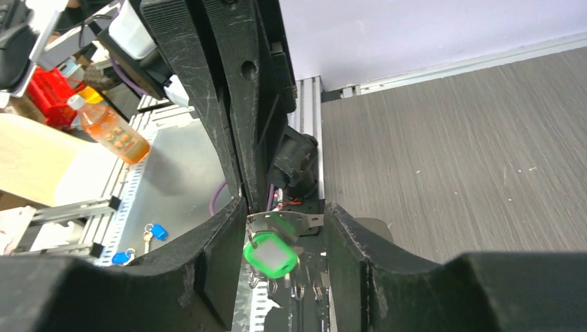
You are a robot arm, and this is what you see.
Question: Say whether the green key at (272,257) is less than 0.08 metres from the pincer tips.
Answer: Yes.

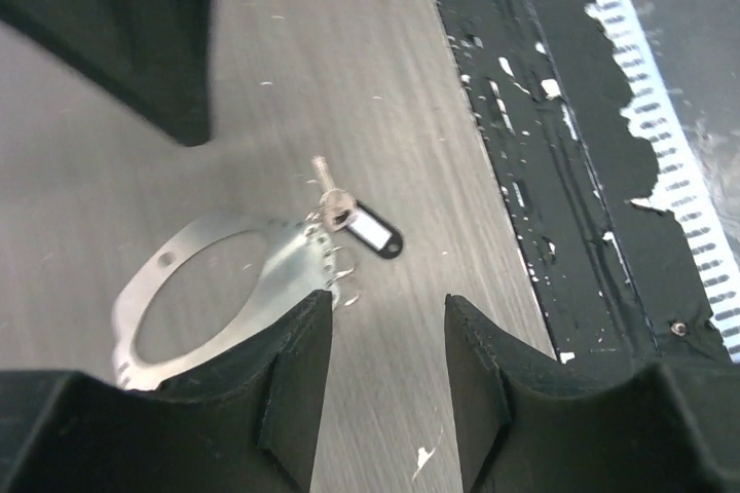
Question: Say whether the silver key at (338,204) is less than 0.08 metres from the pincer tips.
Answer: No.

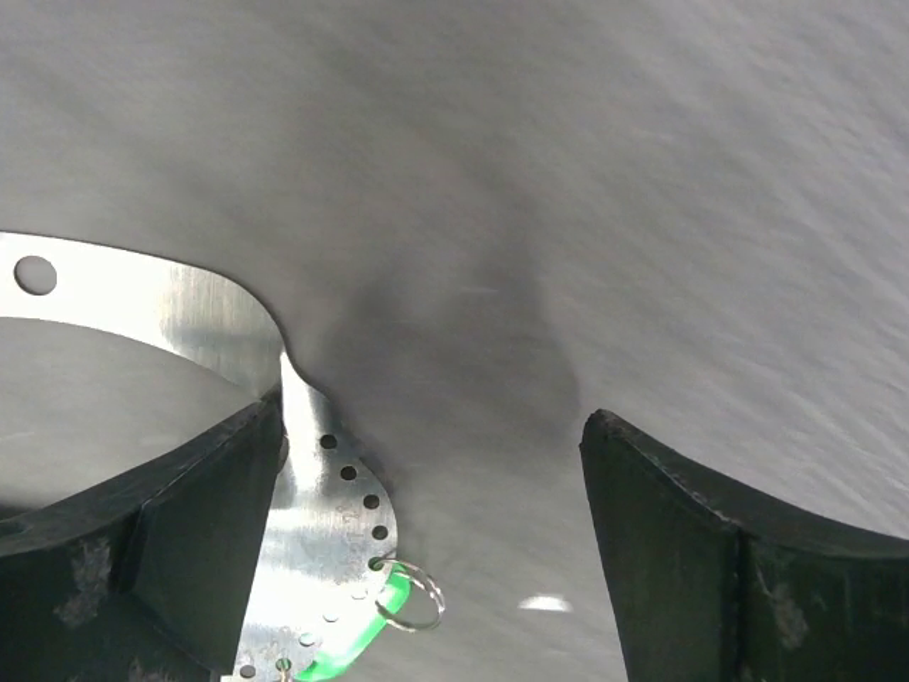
Question: Say whether the green-tagged key at (337,654) is less than 0.045 metres from the pincer tips.
Answer: No.

